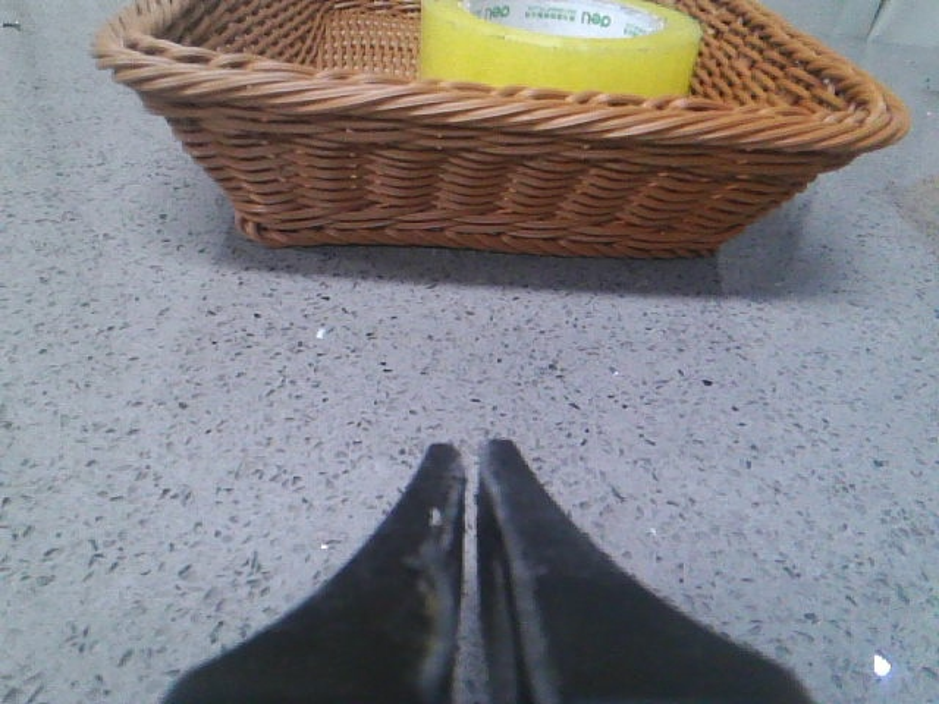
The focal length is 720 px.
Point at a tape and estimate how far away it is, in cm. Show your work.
Pixel: (558, 41)
Edges: (421, 34), (697, 52)
Size in the image = √((697 - 421)² + (52 - 34)²) = 277 px
Real size ≈ 10.5 cm
Depth = focal length × real size / size in the image = 720 × 10.5 / 277 = 27.3 cm
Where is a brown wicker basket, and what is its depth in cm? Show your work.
Pixel: (499, 163)
Edges: (172, 128), (907, 128)
Size in the image = 907 - 172 = 735 px
Real size ≈ 21.1 cm
Depth = focal length × real size / size in the image = 720 × 21.1 / 735 = 20.7 cm
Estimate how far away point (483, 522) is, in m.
0.099
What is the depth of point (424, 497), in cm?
9.1
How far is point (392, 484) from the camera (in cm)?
17.0
